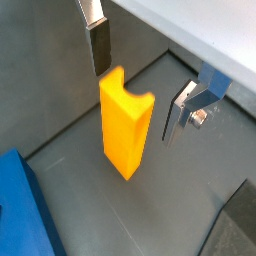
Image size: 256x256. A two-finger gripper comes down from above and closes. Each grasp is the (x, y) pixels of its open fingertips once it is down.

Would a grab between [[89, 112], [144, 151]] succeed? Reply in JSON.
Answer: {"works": true}

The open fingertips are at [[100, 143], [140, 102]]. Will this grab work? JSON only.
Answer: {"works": true}

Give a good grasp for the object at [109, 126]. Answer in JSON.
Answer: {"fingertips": [[93, 140], [154, 102]]}

